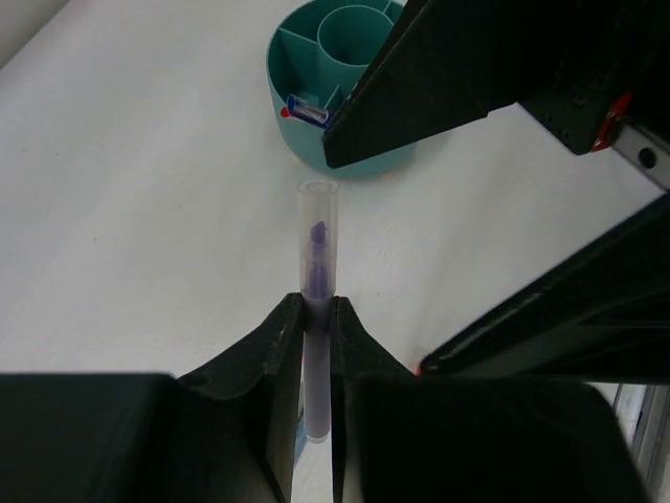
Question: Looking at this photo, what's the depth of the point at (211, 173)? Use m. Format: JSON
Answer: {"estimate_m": 0.41}

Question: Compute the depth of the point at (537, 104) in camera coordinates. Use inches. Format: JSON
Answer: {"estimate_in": 6}

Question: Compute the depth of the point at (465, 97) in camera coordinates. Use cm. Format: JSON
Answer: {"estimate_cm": 14}

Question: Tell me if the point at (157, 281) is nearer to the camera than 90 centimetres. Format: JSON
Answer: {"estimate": true}

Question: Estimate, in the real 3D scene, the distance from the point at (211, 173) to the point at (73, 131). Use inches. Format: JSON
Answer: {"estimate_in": 6}

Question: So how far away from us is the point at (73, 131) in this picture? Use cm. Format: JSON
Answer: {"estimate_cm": 42}

